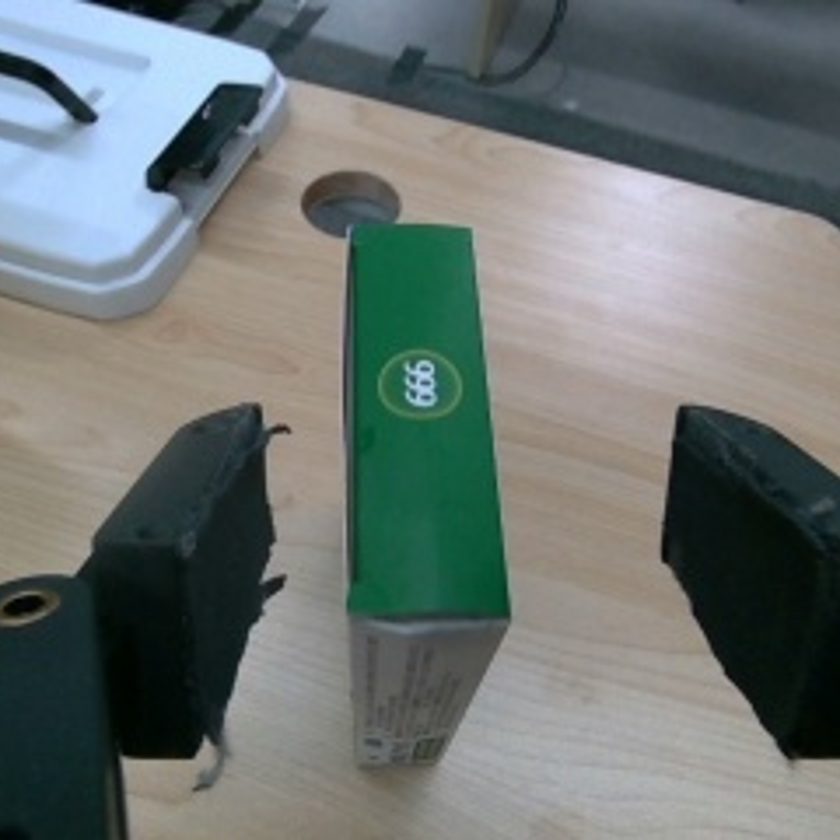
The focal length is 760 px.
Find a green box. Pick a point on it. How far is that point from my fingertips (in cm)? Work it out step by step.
Where the fingertips would meet: at (468, 463), depth ≈ 11.2 cm
Green box: at (428, 568), depth ≈ 12.5 cm
Ahead = object depth − fingertip depth = 12.5 − 11.2 = 1.3 cm
Right of the fingertips ≈ -0.5 cm
Down from the fingertips ≈ 1.8 cm
Total distance = √(ahead² + right² + down²) = √(1.3² + (-0.5)² + 1.8²) = 2.3 cm
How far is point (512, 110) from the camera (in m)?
1.41
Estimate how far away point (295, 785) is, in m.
0.23
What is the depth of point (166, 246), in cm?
32.6
